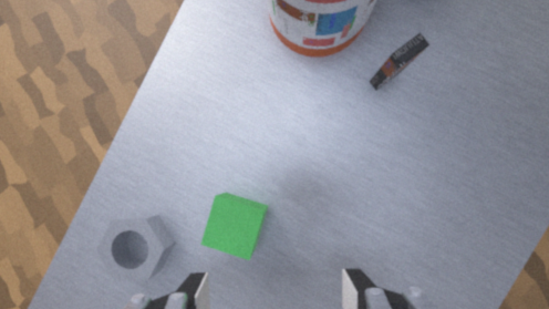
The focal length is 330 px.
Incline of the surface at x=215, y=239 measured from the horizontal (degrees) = 0
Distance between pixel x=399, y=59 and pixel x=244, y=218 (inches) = 4.6
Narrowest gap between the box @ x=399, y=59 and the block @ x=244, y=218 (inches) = 4.0
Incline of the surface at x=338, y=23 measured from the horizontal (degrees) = 90
